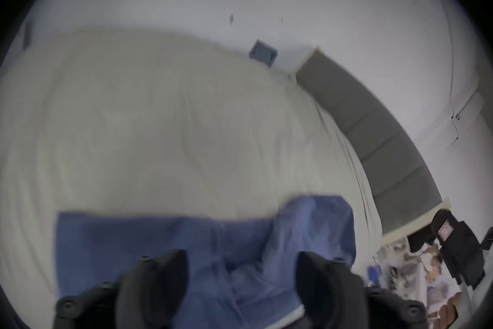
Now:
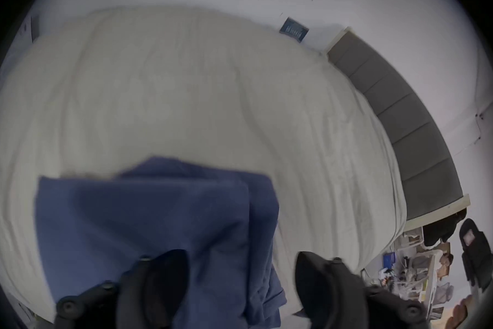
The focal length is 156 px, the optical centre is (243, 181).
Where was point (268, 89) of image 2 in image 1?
[215, 117]
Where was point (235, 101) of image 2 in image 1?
[176, 134]
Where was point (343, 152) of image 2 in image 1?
[297, 175]
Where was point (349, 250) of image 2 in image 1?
hidden
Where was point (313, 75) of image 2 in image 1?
[272, 98]
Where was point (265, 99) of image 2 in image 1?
[209, 128]
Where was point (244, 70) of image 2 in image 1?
[193, 100]
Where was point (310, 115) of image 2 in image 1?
[260, 140]
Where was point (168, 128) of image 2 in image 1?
[110, 164]
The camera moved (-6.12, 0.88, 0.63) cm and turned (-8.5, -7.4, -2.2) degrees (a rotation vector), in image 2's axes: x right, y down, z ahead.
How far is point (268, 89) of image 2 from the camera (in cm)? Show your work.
Match in image 1: (215, 117)
Lens distortion: too large to triangulate
Depth: about 26.2 cm
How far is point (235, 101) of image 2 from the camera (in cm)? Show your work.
Match in image 1: (176, 134)
Lens distortion: too large to triangulate
Depth: about 21.6 cm
